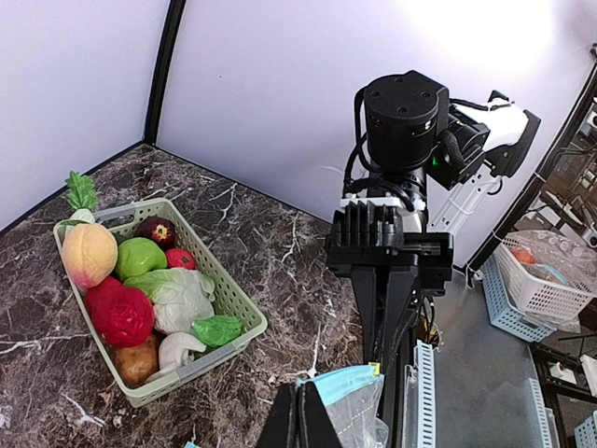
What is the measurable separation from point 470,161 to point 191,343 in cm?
35.3

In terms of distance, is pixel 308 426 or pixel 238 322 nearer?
pixel 308 426

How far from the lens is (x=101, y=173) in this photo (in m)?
0.645

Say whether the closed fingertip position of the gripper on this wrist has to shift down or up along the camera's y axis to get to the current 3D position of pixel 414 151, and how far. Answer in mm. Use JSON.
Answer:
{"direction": "up", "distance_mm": 110}

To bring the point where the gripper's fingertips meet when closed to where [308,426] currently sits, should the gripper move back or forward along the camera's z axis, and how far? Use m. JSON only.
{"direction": "back", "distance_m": 0.026}

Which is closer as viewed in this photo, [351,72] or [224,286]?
[224,286]

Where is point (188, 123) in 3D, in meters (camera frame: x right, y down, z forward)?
(-0.283, -0.283, 0.833)

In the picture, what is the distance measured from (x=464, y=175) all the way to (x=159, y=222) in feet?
1.398

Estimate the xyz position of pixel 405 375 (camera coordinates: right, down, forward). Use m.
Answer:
(0.204, 0.267, 0.503)

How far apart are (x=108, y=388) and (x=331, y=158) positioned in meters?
0.677

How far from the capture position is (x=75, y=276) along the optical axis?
328mm

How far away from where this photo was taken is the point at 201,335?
335 mm

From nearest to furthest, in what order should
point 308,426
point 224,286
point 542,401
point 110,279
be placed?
point 308,426
point 110,279
point 224,286
point 542,401

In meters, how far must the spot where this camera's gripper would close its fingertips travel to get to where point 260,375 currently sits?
0.377

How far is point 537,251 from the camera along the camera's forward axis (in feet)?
2.168

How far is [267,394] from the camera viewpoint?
40.9 cm

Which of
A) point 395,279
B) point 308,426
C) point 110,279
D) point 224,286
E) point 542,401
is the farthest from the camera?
point 542,401

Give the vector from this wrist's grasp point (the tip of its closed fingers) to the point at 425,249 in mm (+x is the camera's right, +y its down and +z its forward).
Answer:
(97, -36, 129)

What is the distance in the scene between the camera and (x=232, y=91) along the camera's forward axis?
0.758 metres

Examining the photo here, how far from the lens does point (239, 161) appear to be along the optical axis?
0.852m

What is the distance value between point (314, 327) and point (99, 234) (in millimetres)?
372

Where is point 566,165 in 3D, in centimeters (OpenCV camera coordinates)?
(69.3, -14.9, 58.4)

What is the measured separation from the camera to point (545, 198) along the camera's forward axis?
645 millimetres

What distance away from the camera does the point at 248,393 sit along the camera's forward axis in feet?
1.314

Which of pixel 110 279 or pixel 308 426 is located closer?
pixel 308 426

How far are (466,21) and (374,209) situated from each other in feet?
2.167

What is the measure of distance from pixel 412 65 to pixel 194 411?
0.760 meters
